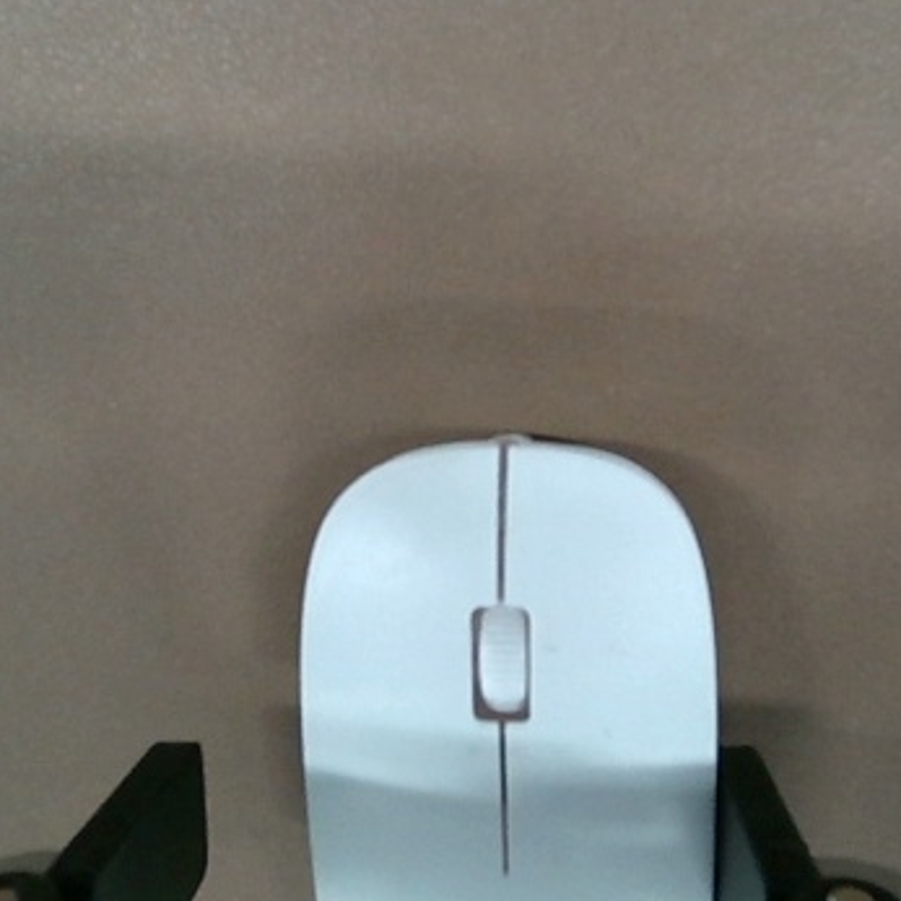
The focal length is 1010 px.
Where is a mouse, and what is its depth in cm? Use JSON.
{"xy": [512, 637], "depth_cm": 13.0}
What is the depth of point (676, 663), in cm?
13.0
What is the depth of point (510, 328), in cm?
14.0
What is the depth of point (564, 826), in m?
0.13
